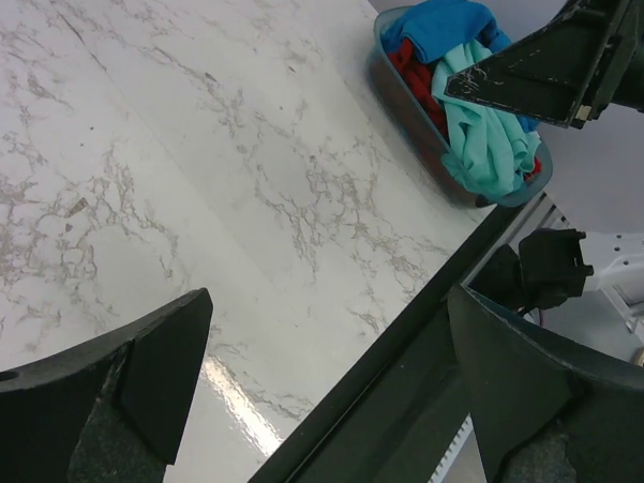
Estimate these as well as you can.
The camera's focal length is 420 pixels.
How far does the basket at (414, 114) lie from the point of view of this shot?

Close to 60.5 centimetres.

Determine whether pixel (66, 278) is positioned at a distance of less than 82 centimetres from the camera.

yes

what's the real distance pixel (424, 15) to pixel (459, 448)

I get 58.0 centimetres.

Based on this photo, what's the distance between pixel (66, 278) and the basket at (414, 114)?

Roughly 48.0 centimetres in a straight line.

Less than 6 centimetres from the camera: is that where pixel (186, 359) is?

no

